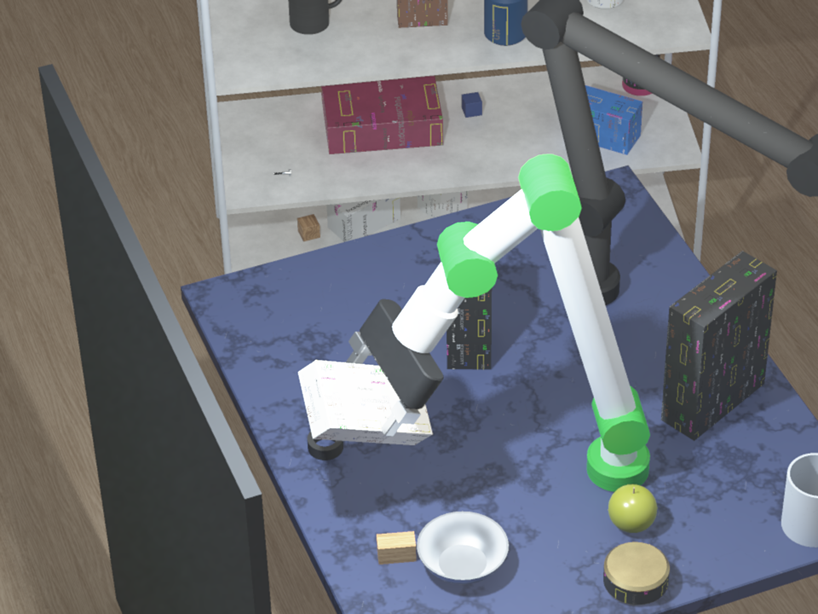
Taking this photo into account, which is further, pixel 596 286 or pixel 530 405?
pixel 530 405

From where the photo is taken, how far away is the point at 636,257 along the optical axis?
12.082 ft

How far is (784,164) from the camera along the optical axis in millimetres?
3318

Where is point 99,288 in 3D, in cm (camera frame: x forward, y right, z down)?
(332.6, -41.8, -2.5)

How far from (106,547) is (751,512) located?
1288 millimetres

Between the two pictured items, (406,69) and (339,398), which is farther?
(406,69)

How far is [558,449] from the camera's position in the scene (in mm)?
3388

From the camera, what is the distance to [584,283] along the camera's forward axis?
3.082m

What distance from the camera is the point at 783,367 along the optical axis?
4.430 m

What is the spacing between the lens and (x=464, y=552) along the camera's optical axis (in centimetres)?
324.7

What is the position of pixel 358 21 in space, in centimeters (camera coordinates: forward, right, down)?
(431.6, -8.9, -50.0)

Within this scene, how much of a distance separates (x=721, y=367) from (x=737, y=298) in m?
0.109

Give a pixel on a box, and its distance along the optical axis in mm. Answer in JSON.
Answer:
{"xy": [354, 404], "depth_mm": 3157}

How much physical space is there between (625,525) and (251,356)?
0.628 metres

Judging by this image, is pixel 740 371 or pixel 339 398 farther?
pixel 740 371

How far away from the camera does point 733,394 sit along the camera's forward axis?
3417 millimetres

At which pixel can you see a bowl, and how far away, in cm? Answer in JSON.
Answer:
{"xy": [463, 547], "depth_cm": 325.3}

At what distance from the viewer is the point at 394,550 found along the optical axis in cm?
322.3

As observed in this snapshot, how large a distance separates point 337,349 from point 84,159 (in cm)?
54.9
